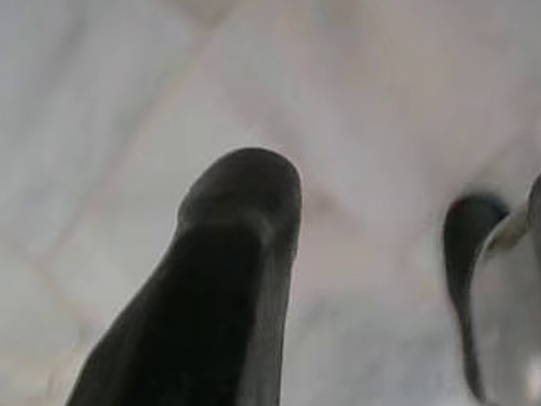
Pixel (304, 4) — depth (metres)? 0.62 metres
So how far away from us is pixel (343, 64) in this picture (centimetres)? 62 centimetres
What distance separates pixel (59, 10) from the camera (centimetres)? 68 centimetres
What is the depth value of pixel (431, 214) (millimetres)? 613 millimetres
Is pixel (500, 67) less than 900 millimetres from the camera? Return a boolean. true
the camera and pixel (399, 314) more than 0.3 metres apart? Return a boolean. true
